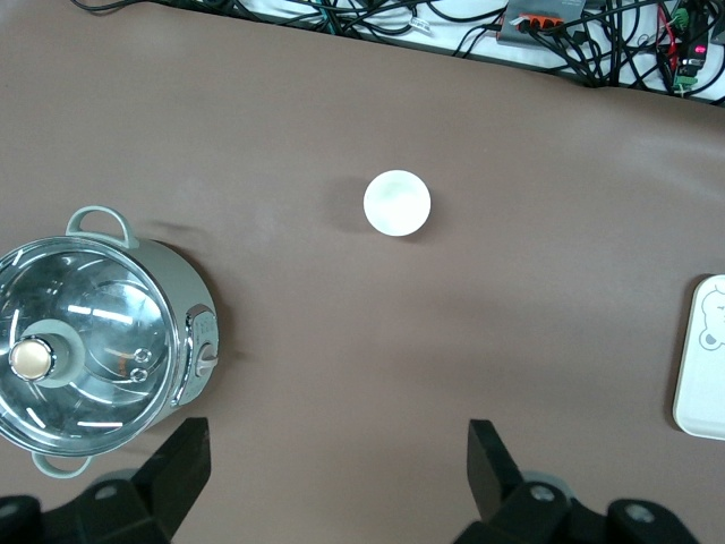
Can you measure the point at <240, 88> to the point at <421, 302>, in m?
0.379 metres
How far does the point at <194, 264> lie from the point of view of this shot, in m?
0.601 metres
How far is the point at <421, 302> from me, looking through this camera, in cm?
59.8 centimetres
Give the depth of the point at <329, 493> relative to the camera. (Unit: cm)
60.8 centimetres
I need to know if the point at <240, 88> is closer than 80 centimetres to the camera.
yep
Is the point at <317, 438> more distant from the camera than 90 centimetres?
nope
